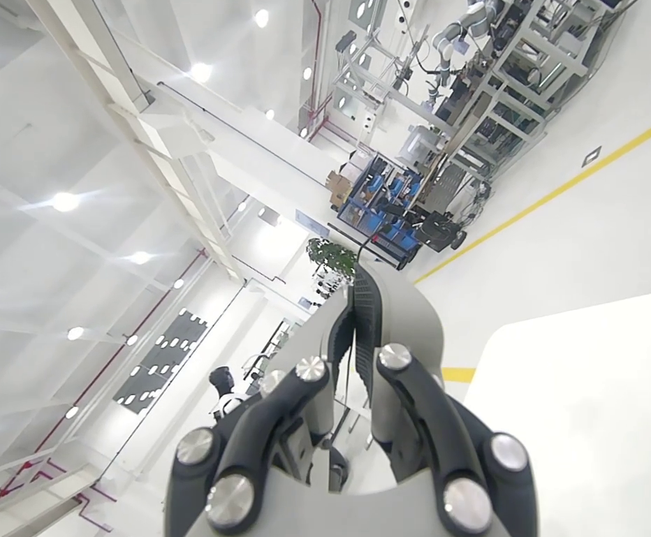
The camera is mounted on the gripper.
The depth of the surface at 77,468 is 6.21 meters.
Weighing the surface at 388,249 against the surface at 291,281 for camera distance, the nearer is the surface at 388,249.
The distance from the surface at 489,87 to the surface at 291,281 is 5.11 meters.
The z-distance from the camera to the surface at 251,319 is 7.16 meters.
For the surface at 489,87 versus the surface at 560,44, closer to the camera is the surface at 560,44.
